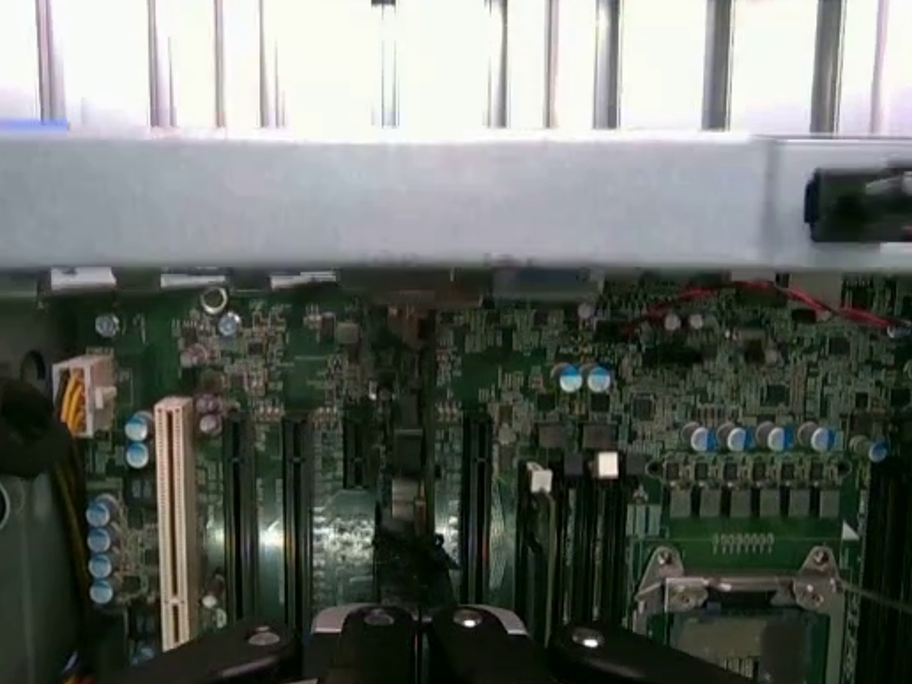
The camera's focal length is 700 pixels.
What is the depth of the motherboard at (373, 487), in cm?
24.5
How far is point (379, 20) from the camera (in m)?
0.25
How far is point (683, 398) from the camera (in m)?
0.24
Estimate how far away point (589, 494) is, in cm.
23.7
